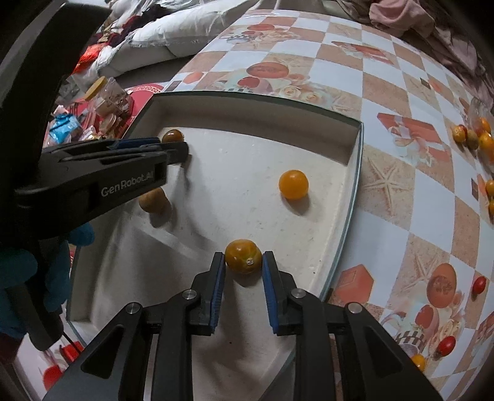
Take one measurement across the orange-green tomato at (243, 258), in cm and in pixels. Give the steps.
Physical size ≈ 2.3 cm
Endpoints: (243, 239), (243, 274)
Apparent size = 274 − 239 = 35 px
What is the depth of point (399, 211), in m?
0.116
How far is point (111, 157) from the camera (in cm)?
7.0
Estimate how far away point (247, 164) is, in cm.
15.3
